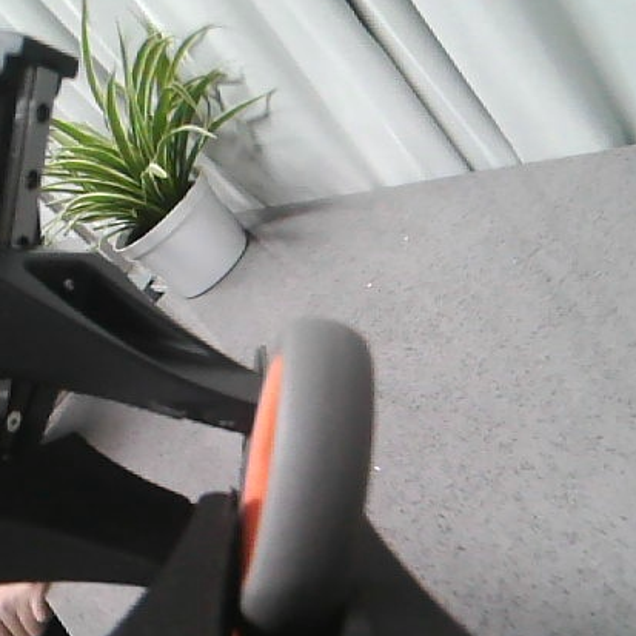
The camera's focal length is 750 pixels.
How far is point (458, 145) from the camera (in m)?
0.817
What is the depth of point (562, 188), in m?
0.689
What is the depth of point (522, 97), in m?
0.700
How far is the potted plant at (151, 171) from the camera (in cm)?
108.7
